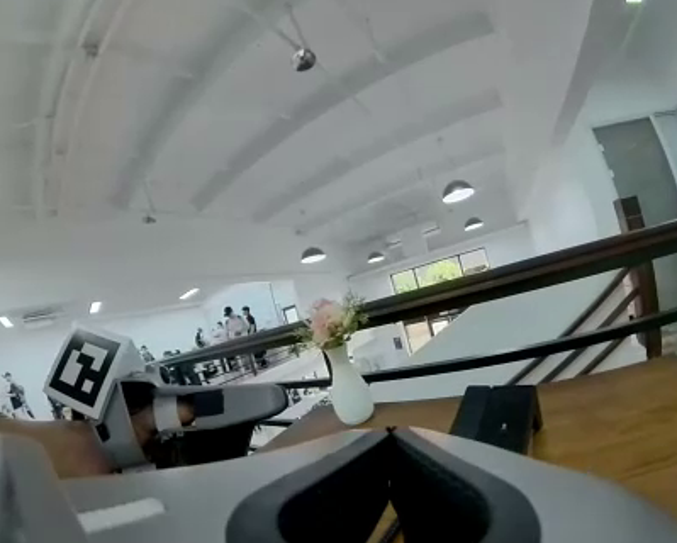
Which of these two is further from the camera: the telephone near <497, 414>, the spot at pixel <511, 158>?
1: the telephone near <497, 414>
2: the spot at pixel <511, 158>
2
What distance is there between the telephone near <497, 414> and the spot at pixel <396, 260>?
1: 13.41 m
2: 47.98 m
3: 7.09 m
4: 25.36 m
3
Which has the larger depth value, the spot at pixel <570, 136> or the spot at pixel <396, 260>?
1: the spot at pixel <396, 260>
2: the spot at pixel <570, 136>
1
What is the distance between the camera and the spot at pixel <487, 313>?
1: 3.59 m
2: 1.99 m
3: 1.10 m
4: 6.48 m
2
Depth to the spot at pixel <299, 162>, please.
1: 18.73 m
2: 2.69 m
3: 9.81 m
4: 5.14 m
4
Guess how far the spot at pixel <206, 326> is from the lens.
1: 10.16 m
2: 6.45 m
2
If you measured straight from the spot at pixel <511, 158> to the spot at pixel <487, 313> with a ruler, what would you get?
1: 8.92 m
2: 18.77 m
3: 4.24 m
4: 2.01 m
3
